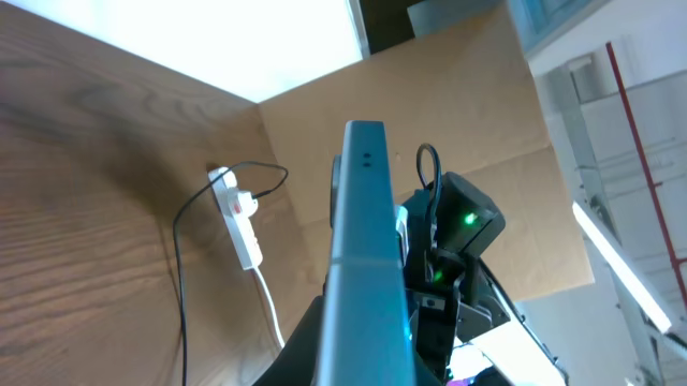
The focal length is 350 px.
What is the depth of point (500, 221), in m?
0.32
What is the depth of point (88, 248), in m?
0.38
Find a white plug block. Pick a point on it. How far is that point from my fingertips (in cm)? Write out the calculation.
Where the fingertips would meet: at (342, 317), depth ≈ 9.5 cm
White plug block: at (237, 203), depth ≈ 65.6 cm
Ahead = object depth − fingertip depth = 65.6 − 9.5 = 56.1 cm
Right of the fingertips ≈ -20.3 cm
Down from the fingertips ≈ -1.6 cm
Total distance = √(ahead² + right² + down²) = √(56.1² + (-20.3)² + (-1.6)²) = 59.7 cm
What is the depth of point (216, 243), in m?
0.63
